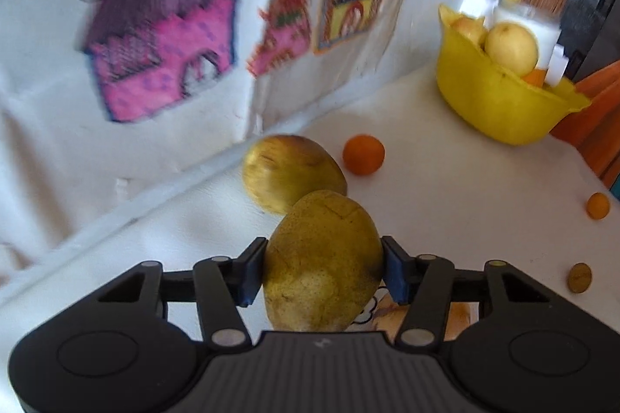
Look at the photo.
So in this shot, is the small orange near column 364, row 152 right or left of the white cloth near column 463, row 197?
left
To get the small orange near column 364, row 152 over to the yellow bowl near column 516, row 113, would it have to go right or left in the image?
right
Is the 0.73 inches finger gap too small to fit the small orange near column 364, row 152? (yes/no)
Yes.
